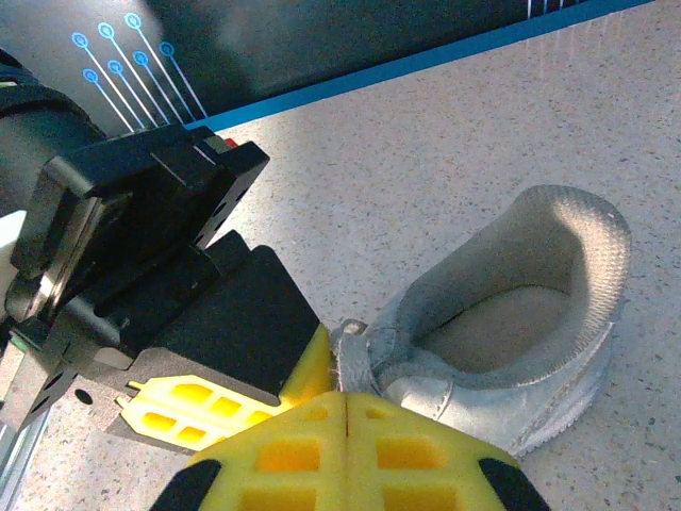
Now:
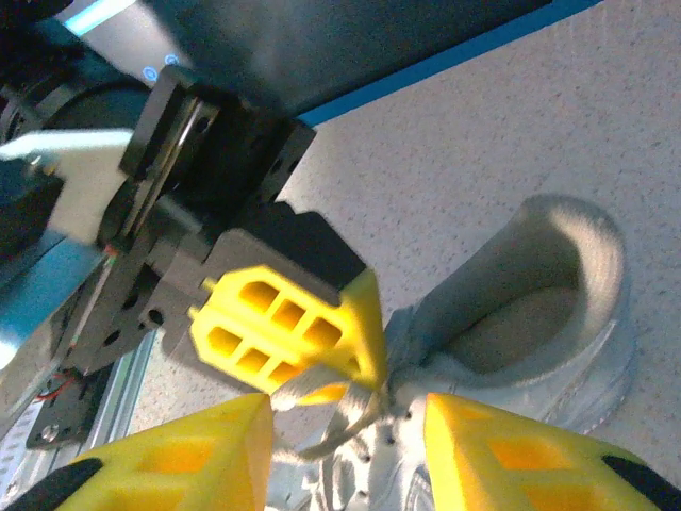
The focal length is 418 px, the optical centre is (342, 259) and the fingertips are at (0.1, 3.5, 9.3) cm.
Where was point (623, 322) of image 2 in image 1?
[617, 322]
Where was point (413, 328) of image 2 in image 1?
[397, 320]
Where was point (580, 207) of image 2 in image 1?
[588, 199]
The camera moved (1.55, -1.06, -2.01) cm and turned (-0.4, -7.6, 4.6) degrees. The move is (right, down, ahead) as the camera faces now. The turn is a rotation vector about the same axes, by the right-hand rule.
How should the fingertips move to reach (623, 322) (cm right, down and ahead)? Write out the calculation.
In image 1: (617, 322)
Lens distortion: small
Without the rotation = (617, 322) rotated by (0.4, 7.6, -4.6) degrees = (709, 299)
Disparity in x = 709 - 623 = 86 px
Pixels from centre = 709 - 342 = 367 px
Depth = (focal length * move right - pixels from centre * move ahead) / disparity = (418 * 1.55 - 367 * (-2.01)) / 86 = (647.9 - (-737.67)) / 86 = 1385.57 / 86 = 16.1 cm
Right of the camera = (x - centre x) * depth / focal length = (623 - 342) * 16.1 / 418 = 10.8 cm
Down from the camera = (y - centre y) * depth / focal length = (322 - 259) * 16.1 / 418 = 2.4 cm
Offset = (right, down, depth) - fingertips = (10.8, 2.4, 16.1) - (0.1, 3.5, 9.3) = (10.7, -1.1, 6.8) cm
Would the fingertips close on that exact spot? no
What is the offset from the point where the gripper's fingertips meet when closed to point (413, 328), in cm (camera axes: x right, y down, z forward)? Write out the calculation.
In image 1: (397, 320)
Lens distortion: small
Without the rotation = (397, 320) rotated by (0.4, 7.6, -4.6) degrees = (459, 312)
Disparity in x = 459 - 413 = 46 px
Pixels from centre = 459 - 342 = 117 px
Depth = (focal length * move right - pixels from centre * move ahead) / disparity = (418 * 1.55 - 117 * (-2.01)) / 46 = (647.9 - (-235.17)) / 46 = 883.07 / 46 = 19.2 cm
Right of the camera = (x - centre x) * depth / focal length = (413 - 342) * 19.2 / 418 = 3.3 cm
Down from the camera = (y - centre y) * depth / focal length = (328 - 259) * 19.2 / 418 = 3.2 cm
Offset = (right, down, depth) - fingertips = (3.3, 3.2, 19.2) - (0.1, 3.5, 9.3) = (3.2, -0.3, 9.9) cm
Would the fingertips close on that exact spot? no
